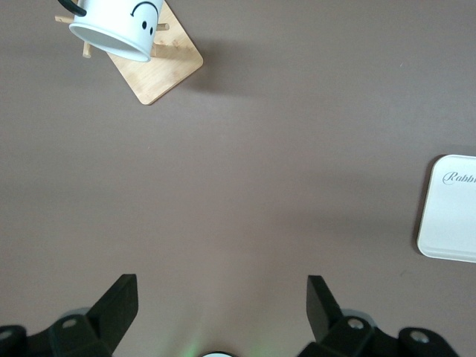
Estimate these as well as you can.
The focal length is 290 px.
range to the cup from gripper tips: 30.3cm
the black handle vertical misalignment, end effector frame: 23.0cm up
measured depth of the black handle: 30.7cm
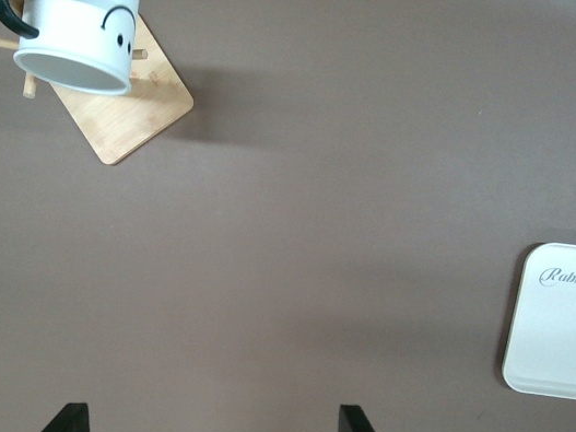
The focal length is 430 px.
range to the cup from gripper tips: 29.7cm
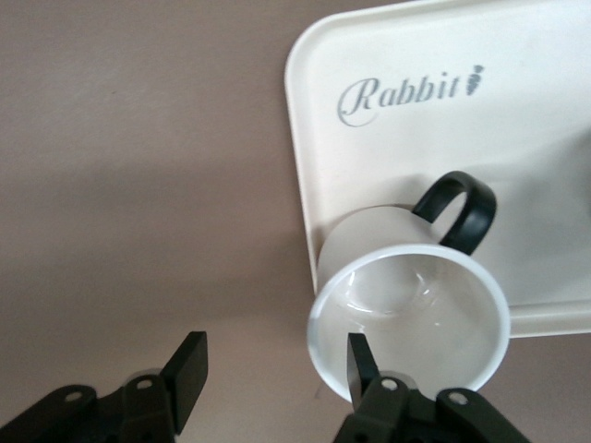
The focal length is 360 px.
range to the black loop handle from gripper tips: 10.9cm
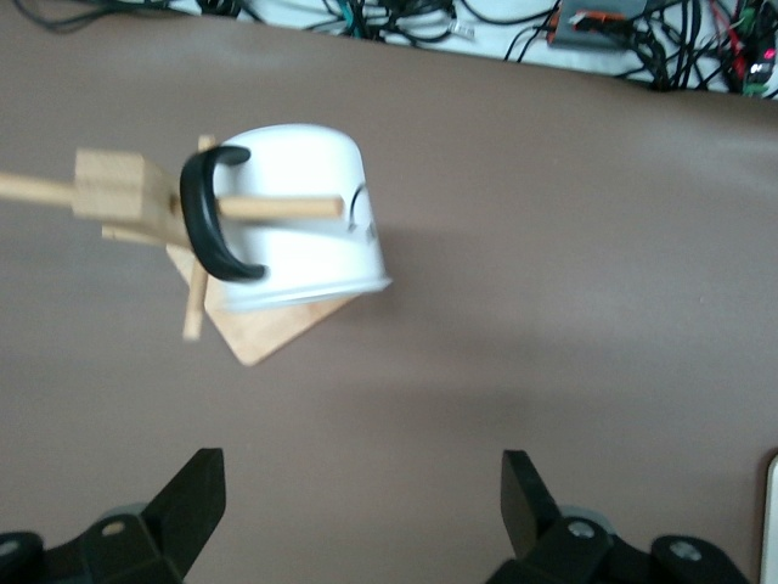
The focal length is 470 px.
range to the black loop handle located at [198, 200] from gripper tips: 12.9cm
